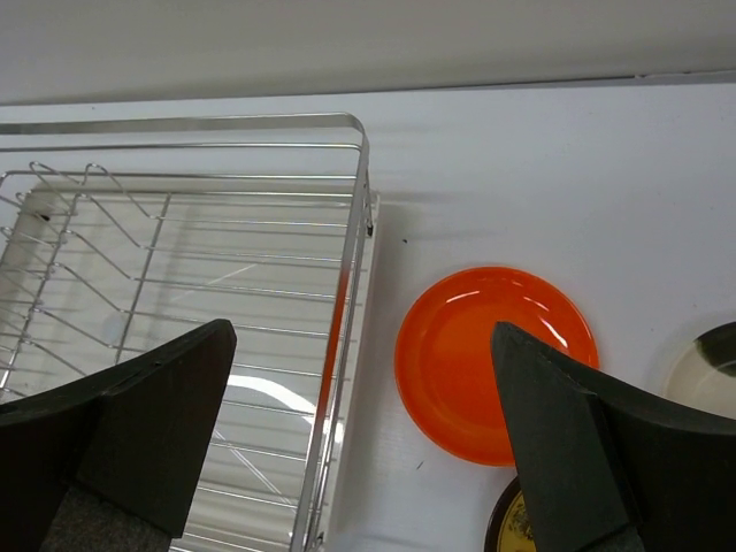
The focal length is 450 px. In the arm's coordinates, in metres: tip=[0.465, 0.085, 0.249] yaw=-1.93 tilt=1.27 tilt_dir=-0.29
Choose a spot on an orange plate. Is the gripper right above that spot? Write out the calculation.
Orange plate: at (445, 382)
Where the gripper would land: (434, 403)
Offset right in the image: about 0.009 m
Offset up in the image: about 0.016 m
Image right, in the arm's axes = (cos(yaw), sin(yaw)) = (cos(-1.93), sin(-1.93)) = (-0.352, -0.936)
Image up, in the arm's axes = (-sin(yaw), cos(yaw)) = (0.936, -0.352)
Move = offset right * image right + offset up * image up = 0.009 * (-0.352, -0.936) + 0.016 * (0.936, -0.352) = (0.012, -0.014) m
New position = tip + move = (0.465, 0.085) + (0.012, -0.014) = (0.477, 0.071) m
Length of the move = sqrt(0.012^2 + (-0.014)^2) = 0.018 m
Lined up (within 0.02 m)? 0.018 < 0.02, so yes
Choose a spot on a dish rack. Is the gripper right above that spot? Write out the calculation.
Dish rack: at (123, 258)
Where the gripper would land: (434, 403)
Offset right in the image: about -0.297 m
Offset up in the image: about 0.140 m
Image right, in the arm's axes = (cos(yaw), sin(yaw)) = (cos(-1.93), sin(-1.93)) = (-0.352, -0.936)
Image up, in the arm's axes = (-sin(yaw), cos(yaw)) = (0.936, -0.352)
Move = offset right * image right + offset up * image up = -0.297 * (-0.352, -0.936) + 0.140 * (0.936, -0.352) = (0.236, 0.229) m
New position = tip + move = (0.465, 0.085) + (0.236, 0.229) = (0.701, 0.314) m
Length of the move = sqrt(0.236^2 + 0.229^2) = 0.329 m
Lined up (within 0.02 m)? 0.329 >= 0.02, so no
